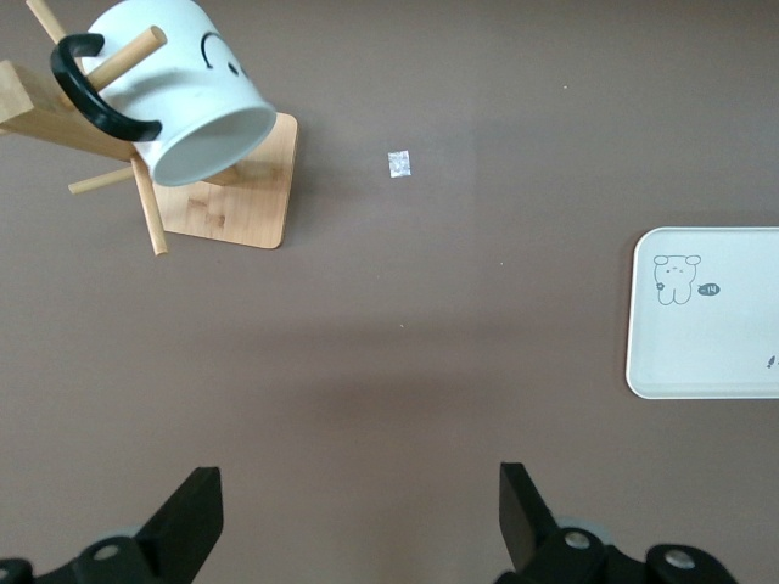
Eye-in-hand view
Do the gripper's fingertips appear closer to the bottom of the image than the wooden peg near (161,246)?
Yes.
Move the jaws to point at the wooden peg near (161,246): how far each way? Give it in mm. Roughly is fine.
Needs 153 mm to the left and 83 mm up to point at the wooden peg near (161,246).
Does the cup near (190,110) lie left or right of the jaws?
Left, I think.
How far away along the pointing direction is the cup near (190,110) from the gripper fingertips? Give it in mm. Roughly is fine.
The cup near (190,110) is 124 mm ahead.
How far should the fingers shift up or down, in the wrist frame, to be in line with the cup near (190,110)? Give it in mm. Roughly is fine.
162 mm up in the tool frame.
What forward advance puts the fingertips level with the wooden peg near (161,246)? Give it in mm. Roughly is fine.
I'd say 173 mm.
